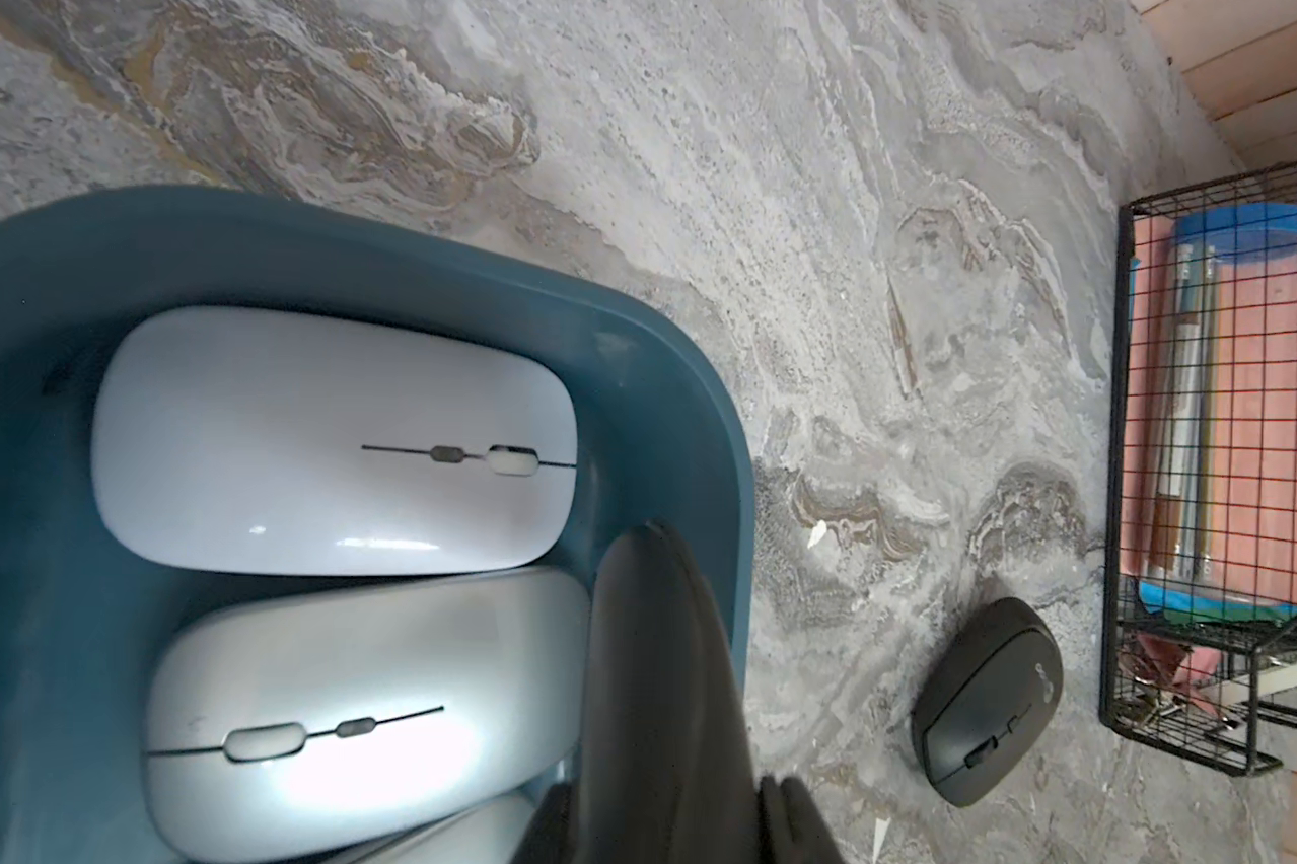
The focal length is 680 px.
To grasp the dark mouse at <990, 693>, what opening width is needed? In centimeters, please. Looks like 5.5 cm.
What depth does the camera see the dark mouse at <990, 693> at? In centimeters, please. It's 30.2 cm away.
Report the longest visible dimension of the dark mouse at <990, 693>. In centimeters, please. Estimated 8.6 cm.
